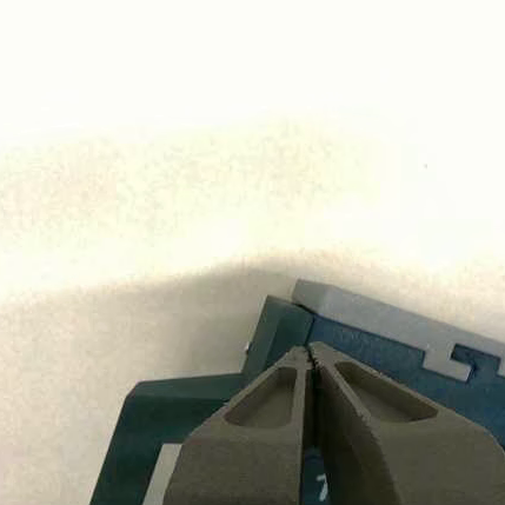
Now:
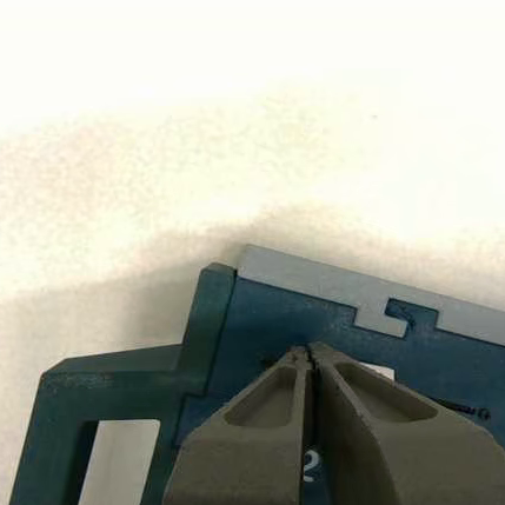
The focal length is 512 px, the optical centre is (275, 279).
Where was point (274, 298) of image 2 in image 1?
[350, 337]
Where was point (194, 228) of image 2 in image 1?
[250, 261]
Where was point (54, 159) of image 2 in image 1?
[122, 187]
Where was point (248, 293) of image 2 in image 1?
[325, 331]
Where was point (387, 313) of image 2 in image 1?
[453, 358]
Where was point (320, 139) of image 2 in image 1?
[374, 184]
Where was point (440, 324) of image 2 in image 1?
[501, 371]
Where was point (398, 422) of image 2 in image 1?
on the gripper
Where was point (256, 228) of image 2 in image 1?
[308, 265]
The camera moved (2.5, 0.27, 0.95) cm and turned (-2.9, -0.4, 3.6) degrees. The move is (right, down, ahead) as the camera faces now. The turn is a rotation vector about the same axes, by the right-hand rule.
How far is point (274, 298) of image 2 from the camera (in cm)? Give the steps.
Same point in image 1: (350, 337)
Lens distortion: small
Corrected for the turn = (350, 337) rotated by (2.9, 0.4, -3.6) degrees = (356, 306)
Disparity in x = 356 - 274 = 82 px
Pixels from centre = 356 - 275 = 81 px
Depth = (focal length * move right - pixels from centre * move ahead) / disparity = (512 * 2.5 - 81 * 0.95) / 82 = (1280 - 76.95) / 82 = 1203.05 / 82 = 14.7 cm
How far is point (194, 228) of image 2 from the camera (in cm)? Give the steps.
Same point in image 1: (250, 261)
Lens distortion: small
Corrected for the turn = (250, 261) rotated by (2.9, 0.4, -3.6) degrees = (252, 237)
Disparity in x = 252 - 194 = 58 px
Pixels from centre = 252 - 275 = -23 px
Depth = (focal length * move right - pixels from centre * move ahead) / disparity = (512 * 2.5 - (-23) * 0.95) / 58 = (1280 - (-21.85)) / 58 = 1301.85 / 58 = 22.4 cm
